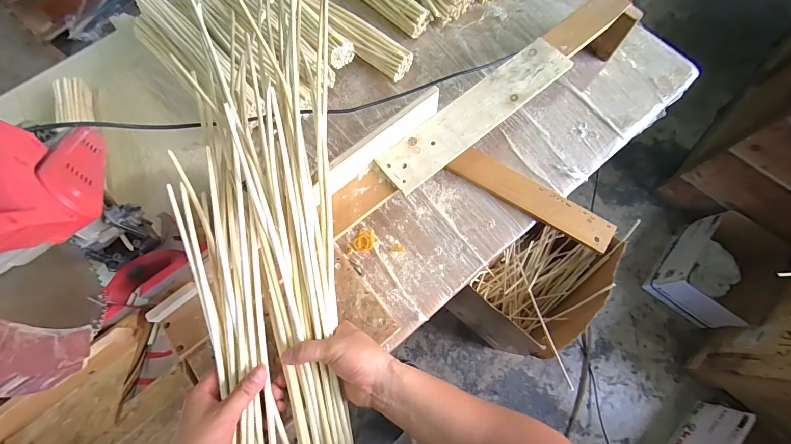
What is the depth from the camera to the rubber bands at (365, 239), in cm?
64.5
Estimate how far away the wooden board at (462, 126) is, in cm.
55.7
